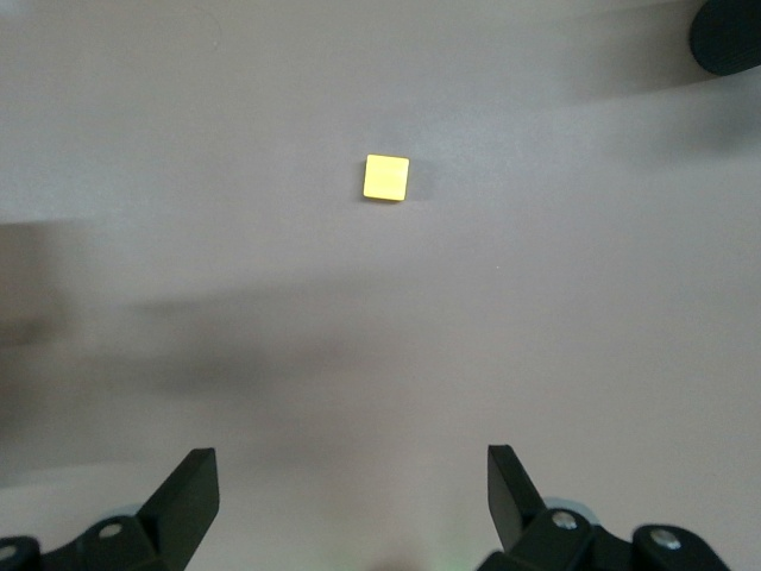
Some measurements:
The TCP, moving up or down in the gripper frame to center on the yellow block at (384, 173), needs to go 15.0 cm up.
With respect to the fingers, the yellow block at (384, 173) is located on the right.
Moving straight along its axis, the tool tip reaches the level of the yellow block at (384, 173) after 40.3 cm.
